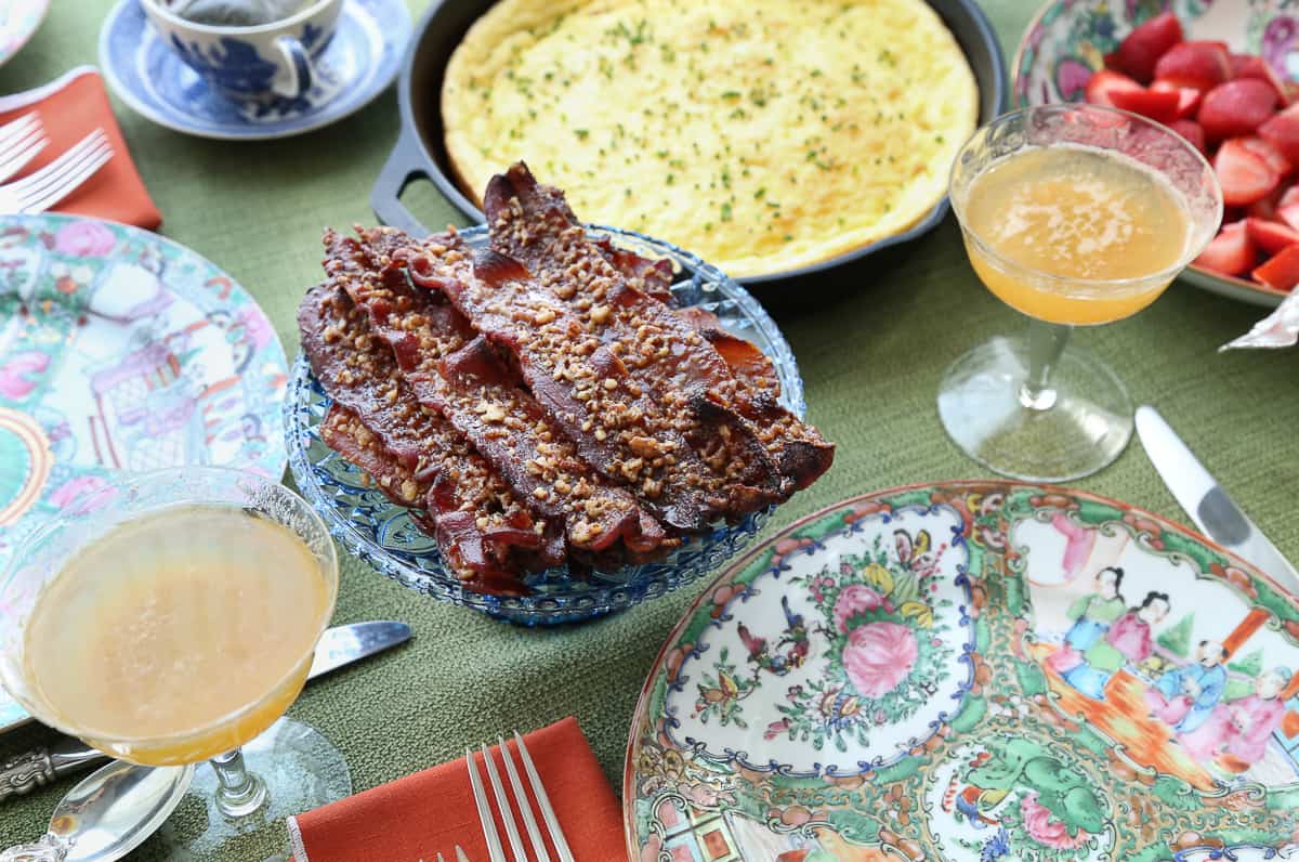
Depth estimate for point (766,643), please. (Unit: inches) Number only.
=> 20.7
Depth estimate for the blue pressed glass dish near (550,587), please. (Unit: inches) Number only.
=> 19.9
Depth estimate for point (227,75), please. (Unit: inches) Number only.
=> 27.7
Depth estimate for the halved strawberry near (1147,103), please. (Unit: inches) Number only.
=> 27.2
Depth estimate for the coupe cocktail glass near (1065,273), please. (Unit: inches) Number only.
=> 23.0
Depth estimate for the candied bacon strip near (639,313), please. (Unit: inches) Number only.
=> 20.9
